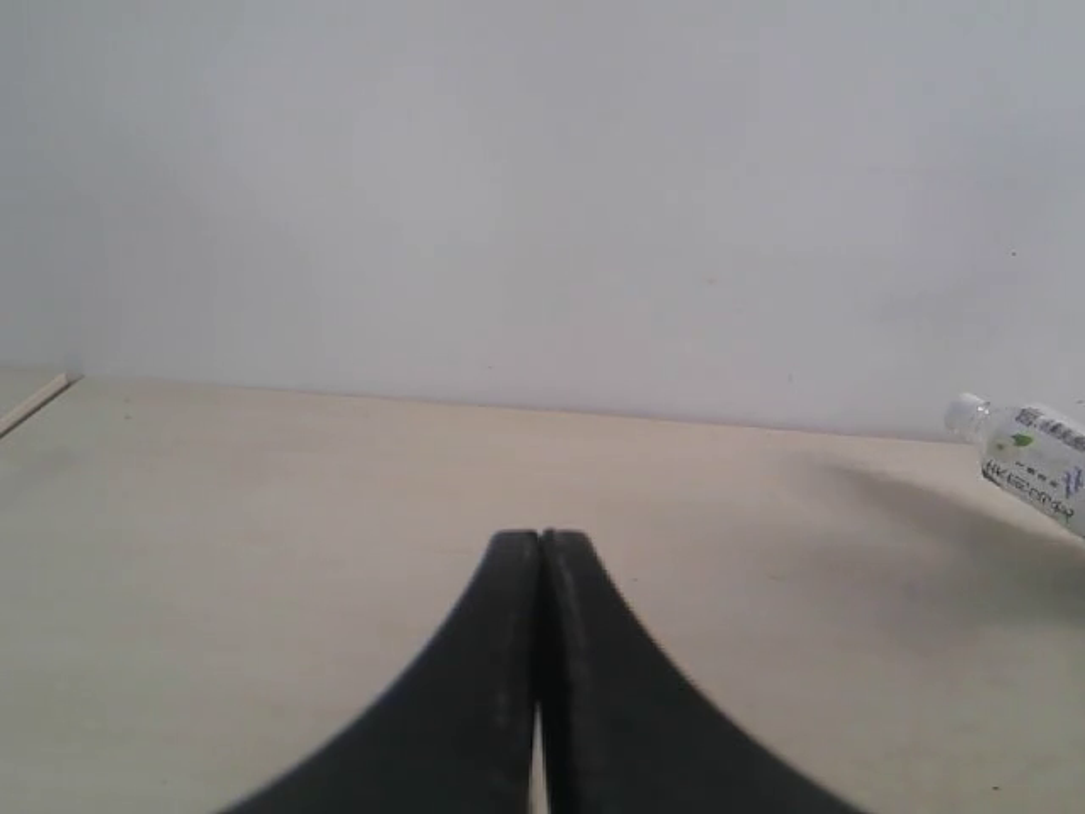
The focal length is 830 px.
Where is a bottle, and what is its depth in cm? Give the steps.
Location: (1029, 445)
Edge pixels: (1005, 489), (1053, 410)
Span in the image = √((1053 − 1005)² + (489 − 410)²) = 92 px
Real span ≈ 6.1 cm
Depth = focal length × real span / span in the image = 830 × 6.1 / 92 = 55.0 cm
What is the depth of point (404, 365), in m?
0.711
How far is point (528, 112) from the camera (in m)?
0.607
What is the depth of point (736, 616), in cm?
48.3
